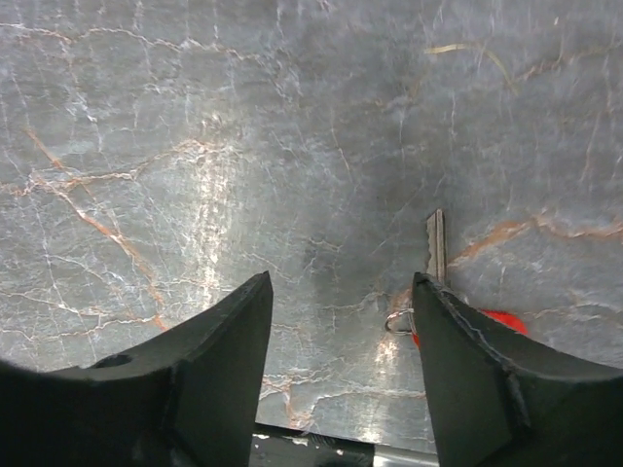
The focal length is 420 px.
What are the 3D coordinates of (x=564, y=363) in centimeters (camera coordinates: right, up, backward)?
(4.4, -2.3, -6.9)

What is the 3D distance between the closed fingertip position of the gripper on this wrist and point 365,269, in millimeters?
30

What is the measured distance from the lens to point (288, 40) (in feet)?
0.534

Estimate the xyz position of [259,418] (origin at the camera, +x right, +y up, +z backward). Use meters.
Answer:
(-0.024, -0.086, -0.198)

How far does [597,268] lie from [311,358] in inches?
4.98

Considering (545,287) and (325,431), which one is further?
(325,431)

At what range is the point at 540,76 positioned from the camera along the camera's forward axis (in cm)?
15.2

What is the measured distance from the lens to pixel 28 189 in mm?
191

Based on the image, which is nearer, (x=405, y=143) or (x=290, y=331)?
(x=405, y=143)

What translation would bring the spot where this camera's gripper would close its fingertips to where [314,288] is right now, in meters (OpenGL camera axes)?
(-0.009, -0.006, -0.032)

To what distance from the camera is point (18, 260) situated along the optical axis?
0.651 ft

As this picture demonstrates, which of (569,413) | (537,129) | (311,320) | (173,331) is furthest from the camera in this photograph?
(311,320)

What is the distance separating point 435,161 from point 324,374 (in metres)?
0.105

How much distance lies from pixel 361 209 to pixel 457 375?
0.092 metres

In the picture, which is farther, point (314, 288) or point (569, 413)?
point (314, 288)

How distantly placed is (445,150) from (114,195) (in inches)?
5.48

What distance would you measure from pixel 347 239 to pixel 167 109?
90 mm

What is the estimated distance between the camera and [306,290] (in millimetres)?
182

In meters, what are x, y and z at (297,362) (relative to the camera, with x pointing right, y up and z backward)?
(-0.006, -0.058, -0.189)

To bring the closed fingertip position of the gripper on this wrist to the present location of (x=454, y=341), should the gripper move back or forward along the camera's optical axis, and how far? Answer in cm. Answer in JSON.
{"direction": "back", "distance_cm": 5.7}

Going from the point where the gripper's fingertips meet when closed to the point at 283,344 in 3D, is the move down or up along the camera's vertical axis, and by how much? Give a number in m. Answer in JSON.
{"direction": "down", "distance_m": 0.032}

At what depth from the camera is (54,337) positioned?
204 millimetres

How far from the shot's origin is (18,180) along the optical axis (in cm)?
19.1

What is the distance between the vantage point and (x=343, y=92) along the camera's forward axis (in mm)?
164

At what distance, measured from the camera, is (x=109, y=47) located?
173 mm

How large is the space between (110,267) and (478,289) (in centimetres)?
16.0

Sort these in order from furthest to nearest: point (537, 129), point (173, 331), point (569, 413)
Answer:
point (537, 129), point (173, 331), point (569, 413)
